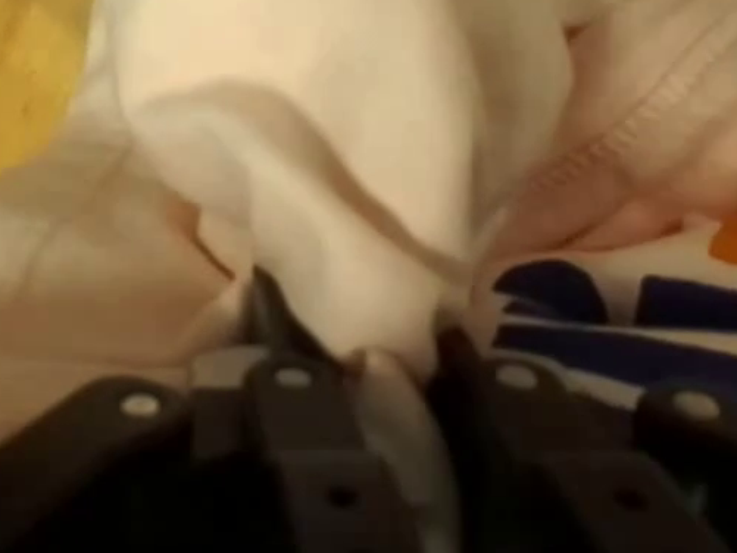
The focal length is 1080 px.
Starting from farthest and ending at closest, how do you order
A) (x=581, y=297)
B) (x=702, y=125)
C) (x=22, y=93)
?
1. (x=22, y=93)
2. (x=702, y=125)
3. (x=581, y=297)

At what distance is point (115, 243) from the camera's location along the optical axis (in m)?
0.160

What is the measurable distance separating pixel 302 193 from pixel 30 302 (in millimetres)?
44

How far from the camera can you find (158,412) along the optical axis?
0.386 feet

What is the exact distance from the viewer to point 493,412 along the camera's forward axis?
5.01 inches

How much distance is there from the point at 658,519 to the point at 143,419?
0.165 feet

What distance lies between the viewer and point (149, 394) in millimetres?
121

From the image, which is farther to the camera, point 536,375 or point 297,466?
point 536,375

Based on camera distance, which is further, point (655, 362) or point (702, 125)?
point (702, 125)

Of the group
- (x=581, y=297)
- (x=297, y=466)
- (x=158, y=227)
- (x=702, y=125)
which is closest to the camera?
(x=297, y=466)

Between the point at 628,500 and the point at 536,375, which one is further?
the point at 536,375

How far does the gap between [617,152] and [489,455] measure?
4.36 inches

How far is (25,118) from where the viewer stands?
33.8cm

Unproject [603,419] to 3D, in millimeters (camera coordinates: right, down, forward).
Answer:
(26, 16, 131)

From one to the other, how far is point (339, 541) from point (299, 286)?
0.055 m

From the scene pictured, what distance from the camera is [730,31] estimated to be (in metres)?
0.214

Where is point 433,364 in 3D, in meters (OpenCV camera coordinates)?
(0.008, 0.011, 0.144)

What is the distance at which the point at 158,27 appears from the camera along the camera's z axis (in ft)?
0.500

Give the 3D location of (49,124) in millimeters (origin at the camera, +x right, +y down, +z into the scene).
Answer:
(-103, -49, 337)

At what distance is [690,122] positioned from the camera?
216 millimetres

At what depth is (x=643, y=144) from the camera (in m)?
0.217
